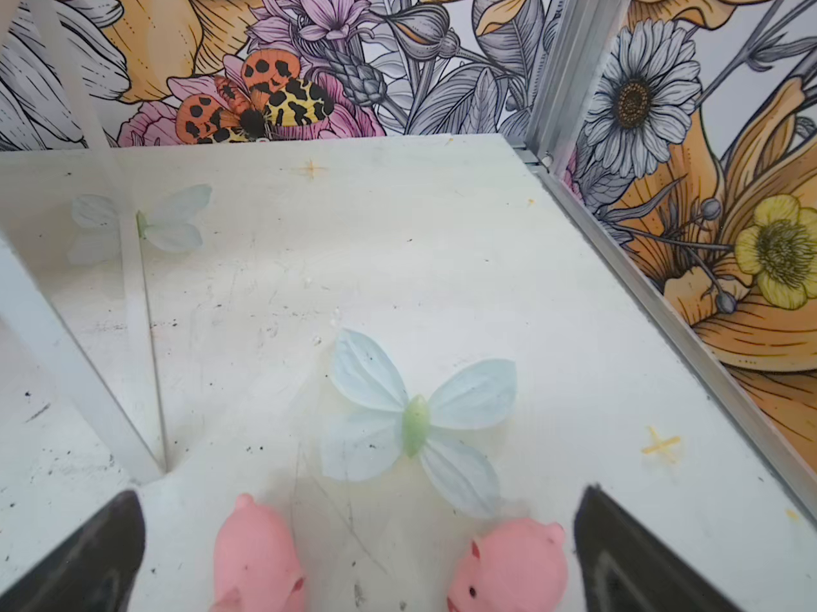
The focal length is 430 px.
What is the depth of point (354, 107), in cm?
43.9
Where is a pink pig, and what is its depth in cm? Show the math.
Pixel: (261, 594)
Opposite edges: (214, 562), (298, 562)
Size in the image = 298 − 214 = 84 px
Physical size ≈ 3.0 cm
Distance = focal length × physical size / size in the image = 430 × 3.0 / 84 = 15.4 cm
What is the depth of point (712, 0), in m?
0.302
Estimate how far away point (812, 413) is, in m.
0.259
